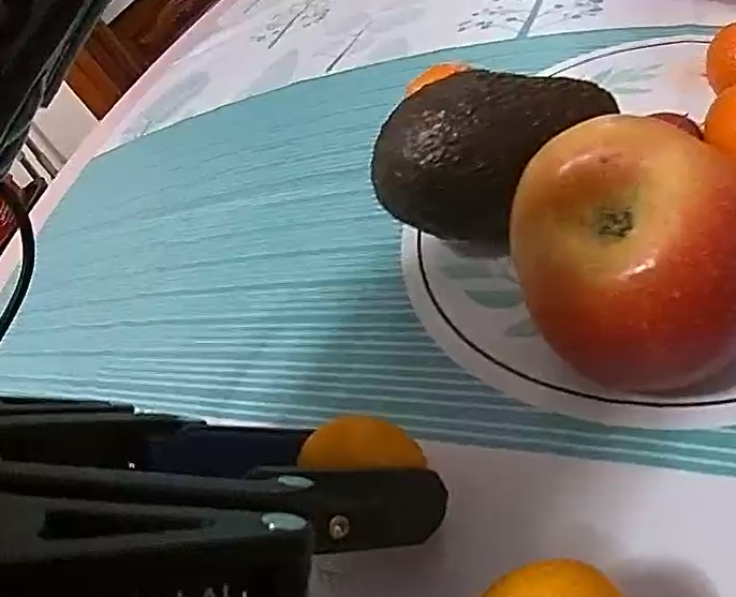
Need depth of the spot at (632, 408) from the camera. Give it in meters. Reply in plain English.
Seen from the camera, the spot at (632, 408) lies at a depth of 0.161 m.
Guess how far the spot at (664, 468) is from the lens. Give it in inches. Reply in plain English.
The spot at (664, 468) has a depth from the camera of 5.7 in.
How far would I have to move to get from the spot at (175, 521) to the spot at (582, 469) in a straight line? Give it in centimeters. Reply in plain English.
The estimated distance from the spot at (582, 469) to the spot at (175, 521) is 10.9 cm.
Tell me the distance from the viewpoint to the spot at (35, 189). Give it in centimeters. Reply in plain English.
The distance from the camera to the spot at (35, 189) is 142.1 cm.
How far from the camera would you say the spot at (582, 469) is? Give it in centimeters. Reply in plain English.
Looking through the camera, the spot at (582, 469) is about 15.7 cm away.
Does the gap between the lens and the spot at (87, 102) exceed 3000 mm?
No.
